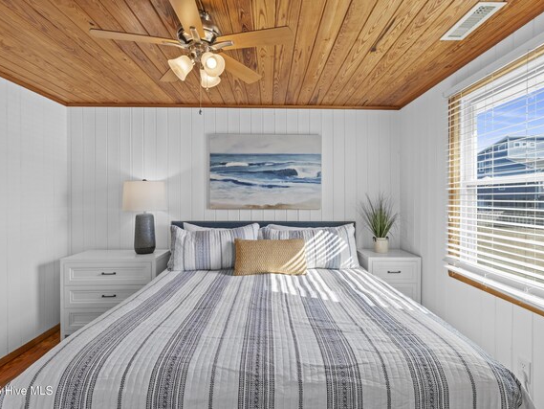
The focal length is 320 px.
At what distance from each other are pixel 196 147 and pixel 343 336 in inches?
101

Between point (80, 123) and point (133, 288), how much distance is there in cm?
185

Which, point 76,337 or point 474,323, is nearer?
point 76,337

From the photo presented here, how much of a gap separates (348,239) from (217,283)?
131 centimetres

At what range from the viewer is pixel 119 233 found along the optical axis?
338 centimetres

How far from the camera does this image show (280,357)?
126 cm

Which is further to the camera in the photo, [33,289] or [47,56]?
[33,289]

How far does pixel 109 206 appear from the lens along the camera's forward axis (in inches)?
133

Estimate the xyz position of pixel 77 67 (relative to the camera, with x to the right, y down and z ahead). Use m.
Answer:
(-1.48, -1.04, 2.43)

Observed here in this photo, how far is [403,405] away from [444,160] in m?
2.04

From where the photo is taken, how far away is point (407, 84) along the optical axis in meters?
2.80

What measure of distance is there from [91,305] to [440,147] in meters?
3.35

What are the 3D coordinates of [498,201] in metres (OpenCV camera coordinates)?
(1.43, -0.02, 2.01)

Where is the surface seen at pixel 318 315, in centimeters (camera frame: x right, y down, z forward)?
(25, 59, 171)

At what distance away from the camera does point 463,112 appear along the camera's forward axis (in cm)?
235

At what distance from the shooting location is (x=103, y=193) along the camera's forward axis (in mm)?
3372

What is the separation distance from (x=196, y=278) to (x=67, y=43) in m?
1.82

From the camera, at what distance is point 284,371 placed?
3.89 ft

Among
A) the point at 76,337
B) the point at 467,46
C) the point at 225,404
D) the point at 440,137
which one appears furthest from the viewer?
the point at 440,137

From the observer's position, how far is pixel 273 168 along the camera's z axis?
133 inches

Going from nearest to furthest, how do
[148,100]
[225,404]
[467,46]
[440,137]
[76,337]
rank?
[225,404], [76,337], [467,46], [440,137], [148,100]

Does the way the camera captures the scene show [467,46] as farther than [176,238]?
No

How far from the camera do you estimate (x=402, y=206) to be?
338cm
